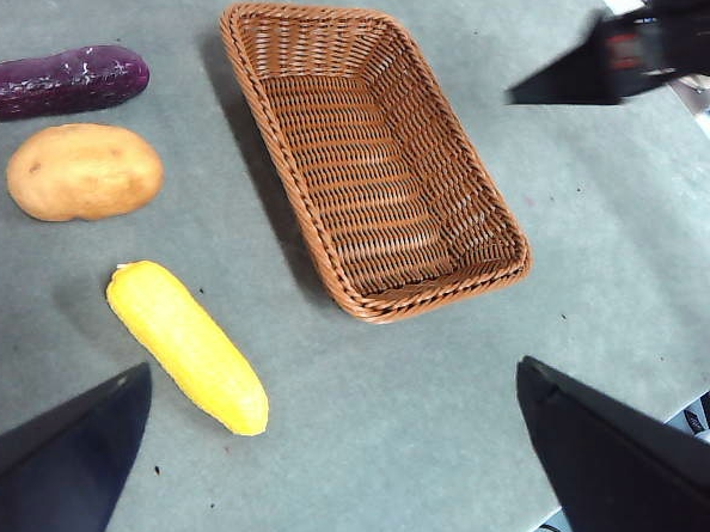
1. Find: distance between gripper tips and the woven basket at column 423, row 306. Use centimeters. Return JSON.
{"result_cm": 25.7}
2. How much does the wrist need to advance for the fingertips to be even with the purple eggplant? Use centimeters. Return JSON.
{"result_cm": 29.1}
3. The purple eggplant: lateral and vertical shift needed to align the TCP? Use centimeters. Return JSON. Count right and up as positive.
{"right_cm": -20.4, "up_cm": 6.1}
